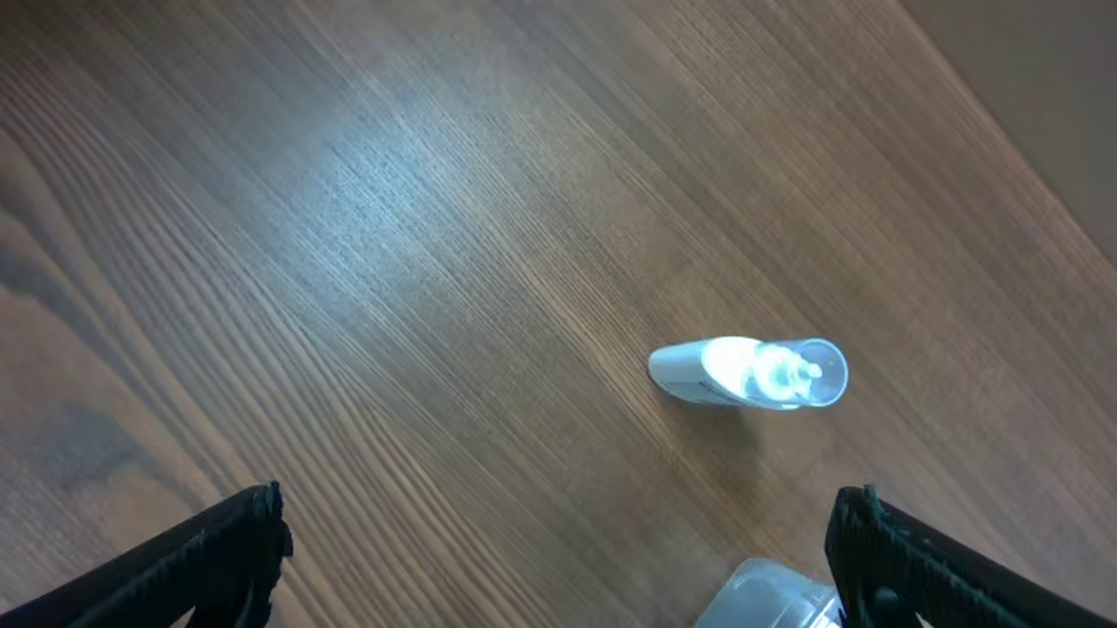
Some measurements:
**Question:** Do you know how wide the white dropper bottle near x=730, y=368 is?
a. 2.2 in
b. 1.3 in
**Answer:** b

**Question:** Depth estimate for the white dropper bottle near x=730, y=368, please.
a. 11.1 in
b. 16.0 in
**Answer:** a

